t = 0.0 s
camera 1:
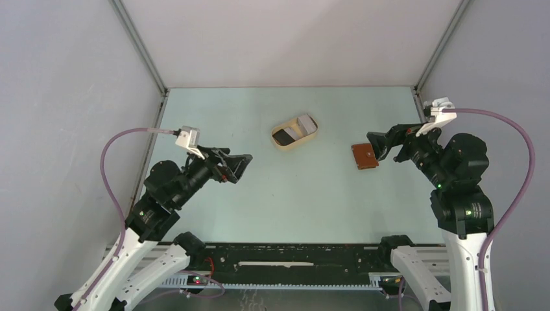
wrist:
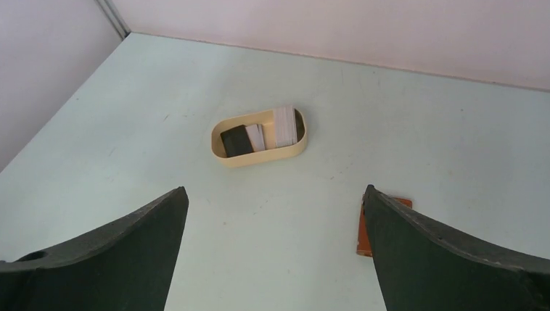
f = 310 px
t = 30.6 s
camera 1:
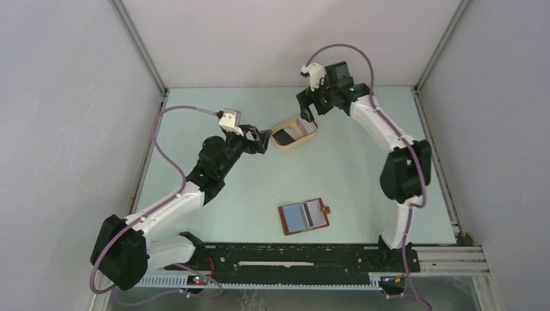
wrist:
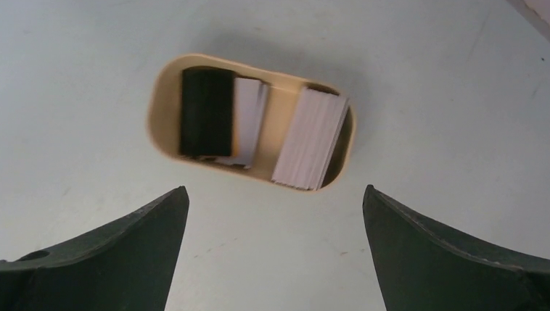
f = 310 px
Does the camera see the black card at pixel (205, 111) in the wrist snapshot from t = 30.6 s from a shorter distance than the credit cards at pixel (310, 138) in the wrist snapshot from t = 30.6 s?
no
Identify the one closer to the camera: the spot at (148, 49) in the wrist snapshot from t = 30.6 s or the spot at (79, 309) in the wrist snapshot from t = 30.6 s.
the spot at (79, 309) in the wrist snapshot from t = 30.6 s
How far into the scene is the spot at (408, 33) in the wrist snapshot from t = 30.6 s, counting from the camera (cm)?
32.0 centimeters
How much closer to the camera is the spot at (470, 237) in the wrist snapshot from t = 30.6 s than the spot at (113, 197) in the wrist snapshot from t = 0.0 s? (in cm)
54.5 centimeters
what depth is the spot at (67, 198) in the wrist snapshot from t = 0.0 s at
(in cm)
65.3 centimeters
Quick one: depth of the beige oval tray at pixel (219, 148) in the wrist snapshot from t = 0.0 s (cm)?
63.0 centimeters
